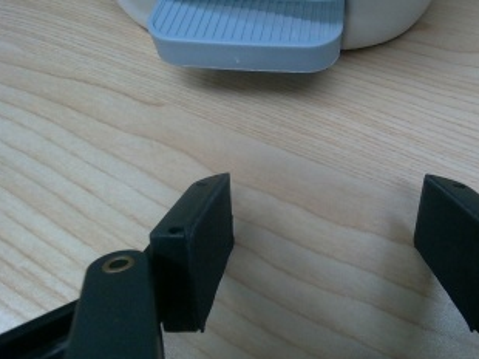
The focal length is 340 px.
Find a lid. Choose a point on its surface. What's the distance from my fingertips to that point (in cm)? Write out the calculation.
Where the fingertips would meet: at (317, 211), depth ~ 11.2 cm
Lid: at (247, 34), depth ~ 10.9 cm
Forward = object depth - fingertip depth = 10.9 - 11.2 = -0.3 cm
Right of the fingertips ~ -2.3 cm
Down from the fingertips ~ -5.8 cm
Distance = sqrt(forward**2 + right**2 + down**2) = sqrt((-0.3)**2 + (-2.3)**2 + (-5.8)**2) = 6.2 cm
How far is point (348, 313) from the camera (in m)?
0.099
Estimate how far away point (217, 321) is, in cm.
9.8
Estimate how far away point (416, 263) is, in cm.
10.6
